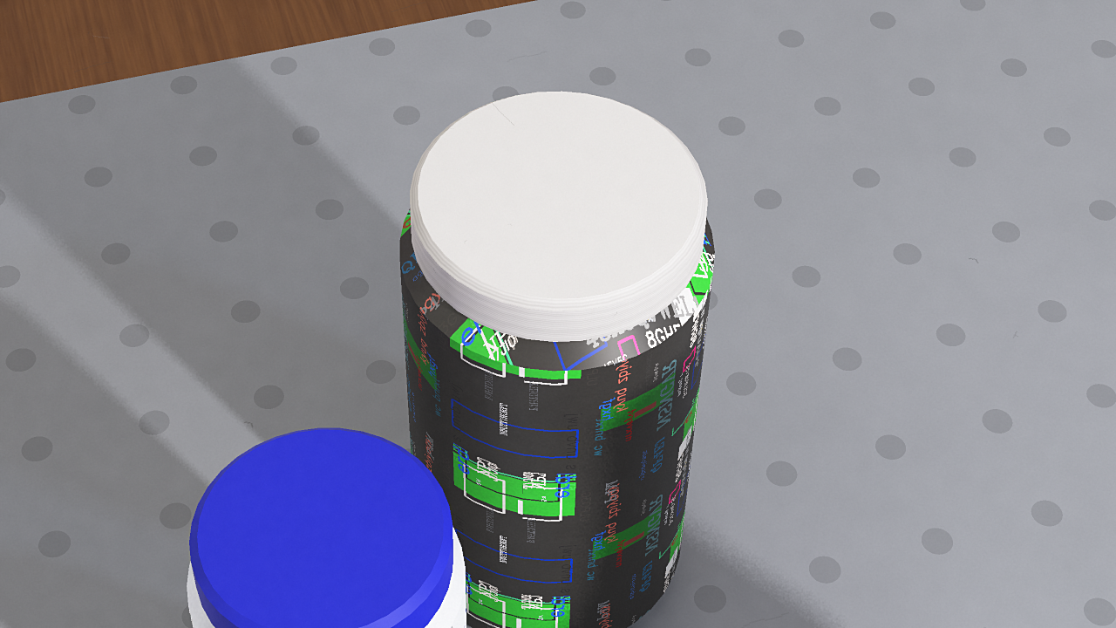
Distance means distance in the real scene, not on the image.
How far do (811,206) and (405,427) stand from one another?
0.160 m

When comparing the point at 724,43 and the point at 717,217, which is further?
the point at 724,43

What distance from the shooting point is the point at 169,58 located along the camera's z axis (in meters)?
1.651

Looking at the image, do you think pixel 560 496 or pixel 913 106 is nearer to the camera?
pixel 560 496

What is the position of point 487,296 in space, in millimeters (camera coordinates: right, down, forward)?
(-16, -4, 482)

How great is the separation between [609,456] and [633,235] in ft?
0.202

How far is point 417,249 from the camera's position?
0.499 m

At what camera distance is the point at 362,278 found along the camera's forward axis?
68.1 centimetres

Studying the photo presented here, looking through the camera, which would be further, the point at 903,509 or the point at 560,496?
the point at 903,509

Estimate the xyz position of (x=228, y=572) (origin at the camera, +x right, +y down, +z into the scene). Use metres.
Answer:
(-0.073, 0.057, 0.470)

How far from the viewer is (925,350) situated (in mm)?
667

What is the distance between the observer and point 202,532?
0.476m

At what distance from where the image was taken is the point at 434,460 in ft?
1.789

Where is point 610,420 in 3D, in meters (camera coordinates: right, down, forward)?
(0.013, 0.026, 0.511)

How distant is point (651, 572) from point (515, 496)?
0.212 ft

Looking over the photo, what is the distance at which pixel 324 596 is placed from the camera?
46.6cm

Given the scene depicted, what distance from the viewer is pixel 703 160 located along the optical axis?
0.717 m

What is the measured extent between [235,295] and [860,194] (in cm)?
20.9

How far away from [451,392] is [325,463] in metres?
0.040

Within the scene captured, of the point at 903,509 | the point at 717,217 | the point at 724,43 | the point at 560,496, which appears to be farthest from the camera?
the point at 724,43

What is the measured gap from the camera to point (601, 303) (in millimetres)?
481

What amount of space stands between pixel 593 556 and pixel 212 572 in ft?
0.399

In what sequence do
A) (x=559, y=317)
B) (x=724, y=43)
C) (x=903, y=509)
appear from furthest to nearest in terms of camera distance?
(x=724, y=43), (x=903, y=509), (x=559, y=317)
